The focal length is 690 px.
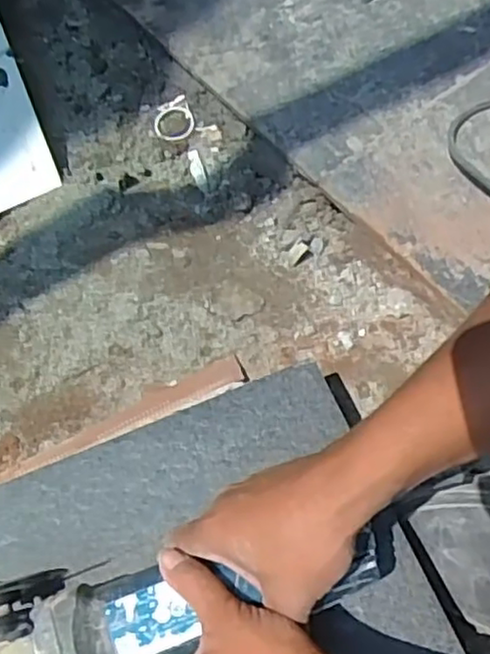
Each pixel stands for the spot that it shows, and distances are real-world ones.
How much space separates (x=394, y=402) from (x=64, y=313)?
0.357 meters

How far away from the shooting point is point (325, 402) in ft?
1.686

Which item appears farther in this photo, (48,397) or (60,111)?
(60,111)

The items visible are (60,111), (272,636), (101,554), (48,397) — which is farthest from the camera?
(60,111)

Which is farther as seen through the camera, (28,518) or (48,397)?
(48,397)

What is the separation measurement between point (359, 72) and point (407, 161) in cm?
12.1

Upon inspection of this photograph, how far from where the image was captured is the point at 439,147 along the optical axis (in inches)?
26.23

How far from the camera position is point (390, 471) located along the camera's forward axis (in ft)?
1.171

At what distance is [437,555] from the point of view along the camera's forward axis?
1.687 ft

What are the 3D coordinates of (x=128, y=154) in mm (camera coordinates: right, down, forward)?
(-124, -183, 732)

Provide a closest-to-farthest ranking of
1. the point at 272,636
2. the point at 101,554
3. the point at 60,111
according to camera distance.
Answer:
the point at 272,636
the point at 101,554
the point at 60,111

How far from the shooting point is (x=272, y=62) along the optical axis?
725 mm

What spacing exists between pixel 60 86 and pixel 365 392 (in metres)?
0.471

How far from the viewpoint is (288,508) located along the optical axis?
37.2 centimetres

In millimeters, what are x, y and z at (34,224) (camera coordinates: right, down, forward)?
(-203, -98, 650)

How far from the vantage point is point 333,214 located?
673 mm

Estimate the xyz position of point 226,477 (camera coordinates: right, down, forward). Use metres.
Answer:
(-0.014, 0.110, 0.493)

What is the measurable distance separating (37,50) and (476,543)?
2.191 feet

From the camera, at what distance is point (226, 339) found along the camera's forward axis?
604 mm

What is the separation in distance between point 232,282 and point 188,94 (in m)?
0.255

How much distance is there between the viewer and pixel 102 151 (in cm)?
72.5

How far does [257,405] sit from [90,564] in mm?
167

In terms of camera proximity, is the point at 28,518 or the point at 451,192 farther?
the point at 451,192
